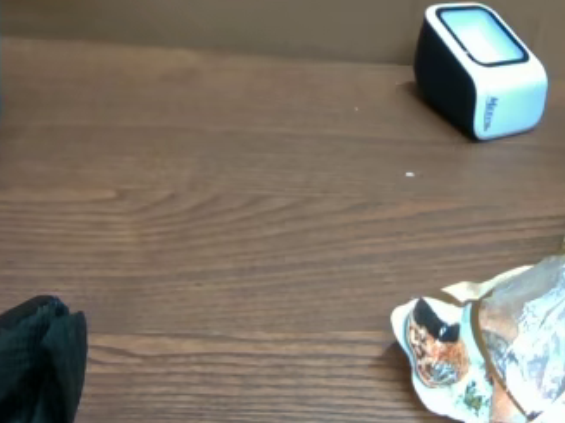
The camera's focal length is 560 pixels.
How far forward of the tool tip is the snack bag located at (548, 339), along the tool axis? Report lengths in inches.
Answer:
5.2 in
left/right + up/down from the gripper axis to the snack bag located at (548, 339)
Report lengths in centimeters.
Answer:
right: 10.2 cm, then down: 14.1 cm
